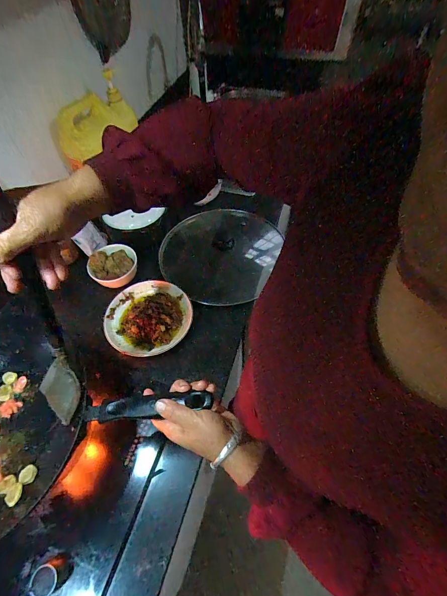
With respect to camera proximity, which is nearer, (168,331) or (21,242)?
(21,242)

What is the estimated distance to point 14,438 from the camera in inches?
17.16

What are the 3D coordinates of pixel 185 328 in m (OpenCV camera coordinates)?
(-0.092, 0.069, 0.622)

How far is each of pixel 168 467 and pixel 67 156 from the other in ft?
2.745

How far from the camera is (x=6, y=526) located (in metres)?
0.404

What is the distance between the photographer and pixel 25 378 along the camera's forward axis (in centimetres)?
48.8

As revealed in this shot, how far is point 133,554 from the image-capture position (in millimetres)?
419

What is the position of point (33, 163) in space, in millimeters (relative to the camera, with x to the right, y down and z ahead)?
(-534, -367, 776)

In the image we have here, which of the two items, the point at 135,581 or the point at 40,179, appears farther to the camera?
the point at 40,179

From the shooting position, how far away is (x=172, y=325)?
627 mm

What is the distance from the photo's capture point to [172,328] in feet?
2.050

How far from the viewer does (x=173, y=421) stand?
32.7 cm

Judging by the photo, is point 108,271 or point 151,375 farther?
point 108,271

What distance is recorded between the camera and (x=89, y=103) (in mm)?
720

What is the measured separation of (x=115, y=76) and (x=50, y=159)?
1.000 feet

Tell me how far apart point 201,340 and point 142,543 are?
14.71 inches

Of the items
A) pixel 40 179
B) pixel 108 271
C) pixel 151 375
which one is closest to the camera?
pixel 151 375

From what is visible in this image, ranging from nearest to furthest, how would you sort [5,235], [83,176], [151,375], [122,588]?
1. [5,235]
2. [83,176]
3. [122,588]
4. [151,375]

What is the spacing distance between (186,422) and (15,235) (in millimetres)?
264

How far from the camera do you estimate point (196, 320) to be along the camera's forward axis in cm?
65.8

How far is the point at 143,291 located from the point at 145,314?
8.8cm

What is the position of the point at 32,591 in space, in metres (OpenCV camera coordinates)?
(-0.266, 0.403, 0.358)

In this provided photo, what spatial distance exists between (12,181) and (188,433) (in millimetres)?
888
